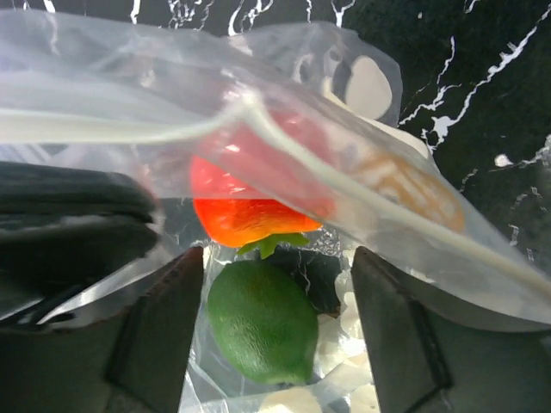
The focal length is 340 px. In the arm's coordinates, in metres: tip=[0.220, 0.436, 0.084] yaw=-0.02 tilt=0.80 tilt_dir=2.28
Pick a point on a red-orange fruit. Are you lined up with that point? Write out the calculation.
Red-orange fruit: pixel (245, 215)
Spot straight below the gripper: (341, 213)
Error right in the picture ≈ -0.015 m
Error up in the picture ≈ 0.016 m
Picture right, in the arm's axes = (cos(yaw), sin(yaw)) = (cos(-0.02), sin(-0.02)) = (1.000, -0.020)
Picture up, in the arm's axes = (-sin(yaw), cos(yaw)) = (0.020, 1.000)
Move = error right × picture right + error up × picture up = -0.015 × (1.000, -0.020) + 0.016 × (0.020, 1.000) = (-0.015, 0.016) m
Target = tip + move = (0.220, 0.436) + (-0.015, 0.016) = (0.205, 0.452) m
Length of the move = √((-0.015)² + 0.016²) = 0.022 m
Lined up (within 0.02 m)? 0.022 ≥ 0.02, so no
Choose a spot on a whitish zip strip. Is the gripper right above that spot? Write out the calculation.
Whitish zip strip: pixel (359, 190)
Spot straight below the gripper: (341, 213)
Error right in the picture ≈ 0.023 m
Error up in the picture ≈ 0.024 m
Picture right, in the arm's axes = (cos(yaw), sin(yaw)) = (cos(-0.02), sin(-0.02)) = (1.000, -0.020)
Picture up, in the arm's axes = (-sin(yaw), cos(yaw)) = (0.020, 1.000)
Move = error right × picture right + error up × picture up = 0.023 × (1.000, -0.020) + 0.024 × (0.020, 1.000) = (0.023, 0.024) m
Target = tip + move = (0.220, 0.436) + (0.023, 0.024) = (0.243, 0.460) m
Length of the move = √(0.023² + 0.024²) = 0.033 m
Lined up (within 0.02 m)? 0.033 ≥ 0.02, so no
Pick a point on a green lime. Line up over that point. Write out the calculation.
Green lime: pixel (263, 323)
Spot straight below the gripper: (341, 213)
Error right in the picture ≈ -0.025 m
Error up in the picture ≈ -0.059 m
Picture right, in the arm's axes = (cos(yaw), sin(yaw)) = (cos(-0.02), sin(-0.02)) = (1.000, -0.020)
Picture up, in the arm's axes = (-sin(yaw), cos(yaw)) = (0.020, 1.000)
Move = error right × picture right + error up × picture up = -0.025 × (1.000, -0.020) + (-0.059) × (0.020, 1.000) = (-0.026, -0.058) m
Target = tip + move = (0.220, 0.436) + (-0.026, -0.058) = (0.194, 0.378) m
Length of the move = √((-0.026)² + (-0.058)²) = 0.064 m
Lined up before moving (within 0.02 m)? 0.064 ≥ 0.02, so no
